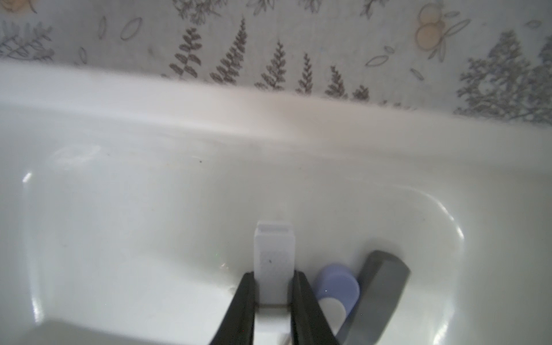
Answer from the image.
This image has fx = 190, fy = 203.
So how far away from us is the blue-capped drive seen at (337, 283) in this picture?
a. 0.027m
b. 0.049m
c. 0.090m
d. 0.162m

c

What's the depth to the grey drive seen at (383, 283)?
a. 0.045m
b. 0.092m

b

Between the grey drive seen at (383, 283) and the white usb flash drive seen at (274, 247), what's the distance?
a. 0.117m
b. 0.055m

b

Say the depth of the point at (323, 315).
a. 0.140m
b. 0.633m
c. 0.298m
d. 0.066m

d

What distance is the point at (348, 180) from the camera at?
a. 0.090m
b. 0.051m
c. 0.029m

a

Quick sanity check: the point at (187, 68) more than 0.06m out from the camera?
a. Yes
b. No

a

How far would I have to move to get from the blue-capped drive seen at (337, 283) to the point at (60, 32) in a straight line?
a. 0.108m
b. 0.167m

b

